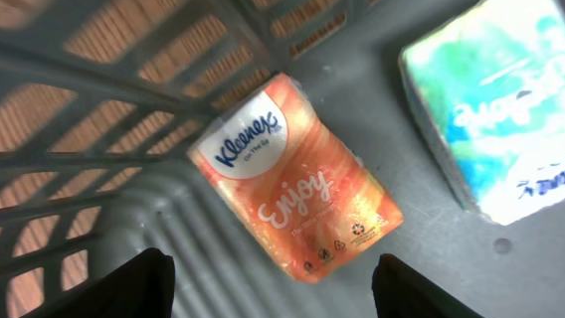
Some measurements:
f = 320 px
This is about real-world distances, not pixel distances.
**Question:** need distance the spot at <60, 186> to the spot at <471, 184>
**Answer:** 14.9 centimeters

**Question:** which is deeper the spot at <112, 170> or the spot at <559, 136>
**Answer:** The spot at <112, 170>

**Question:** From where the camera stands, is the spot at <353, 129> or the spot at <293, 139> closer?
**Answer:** The spot at <293, 139>

